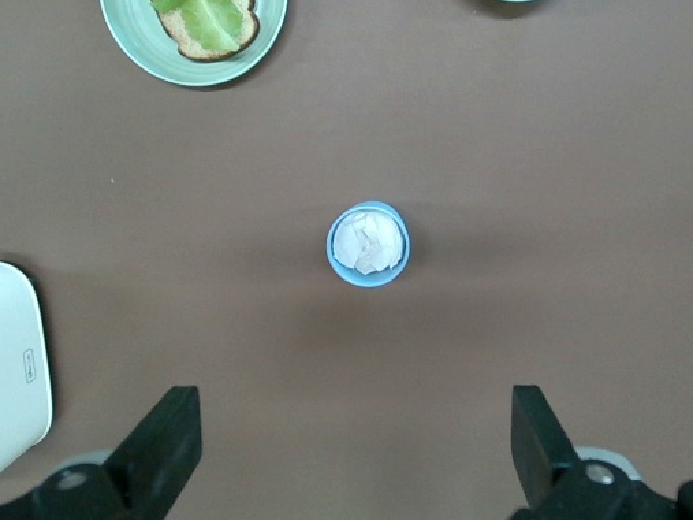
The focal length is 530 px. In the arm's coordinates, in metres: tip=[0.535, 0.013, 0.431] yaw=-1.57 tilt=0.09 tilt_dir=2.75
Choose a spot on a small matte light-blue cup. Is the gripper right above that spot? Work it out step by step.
Small matte light-blue cup: pixel (376, 279)
Where the gripper would land: (395, 186)
Gap right in the picture ≈ -0.017 m
Gap up in the picture ≈ -0.077 m
Picture right, in the arm's axes = (cos(yaw), sin(yaw)) = (cos(-1.57), sin(-1.57)) = (0.001, -1.000)
Picture up, in the arm's axes = (-sin(yaw), cos(yaw)) = (1.000, 0.001)
Move = gap right · picture right + gap up · picture up = -0.017 · (0.001, -1.000) + (-0.077) · (1.000, 0.001) = (-0.077, 0.017) m
Goal = tip + move = (0.535, 0.013) + (-0.077, 0.017) = (0.458, 0.030) m
Distance to move = √((-0.077)² + 0.017²) = 0.079 m
Lined up (within 0.02 m)? 0.079 ≥ 0.02, so no
